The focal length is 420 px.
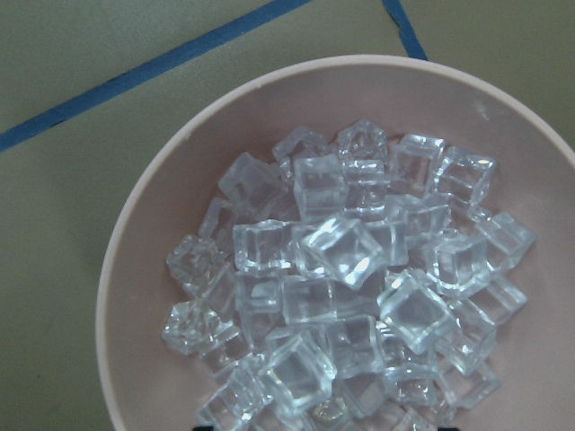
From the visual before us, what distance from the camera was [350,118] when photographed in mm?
198

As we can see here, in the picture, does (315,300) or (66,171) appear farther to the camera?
(66,171)

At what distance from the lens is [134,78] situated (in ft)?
0.813

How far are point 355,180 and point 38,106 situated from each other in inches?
7.62

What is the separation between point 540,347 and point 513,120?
109 millimetres

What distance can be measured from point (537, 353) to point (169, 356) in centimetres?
17.3

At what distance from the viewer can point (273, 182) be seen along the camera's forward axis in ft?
0.660

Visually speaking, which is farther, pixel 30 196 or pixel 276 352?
pixel 30 196

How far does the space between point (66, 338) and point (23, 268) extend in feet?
0.160

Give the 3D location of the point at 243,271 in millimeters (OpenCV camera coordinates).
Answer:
(-22, 28, 199)

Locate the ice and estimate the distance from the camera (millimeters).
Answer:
(340, 269), 164 millimeters

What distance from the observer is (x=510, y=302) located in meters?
0.203

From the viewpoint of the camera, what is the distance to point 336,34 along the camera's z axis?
0.252 metres

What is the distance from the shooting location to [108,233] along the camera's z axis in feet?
0.810

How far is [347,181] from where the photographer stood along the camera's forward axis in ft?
0.632

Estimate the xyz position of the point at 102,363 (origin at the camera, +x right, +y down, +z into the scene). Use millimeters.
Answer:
(-67, 54, 150)

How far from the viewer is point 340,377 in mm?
195
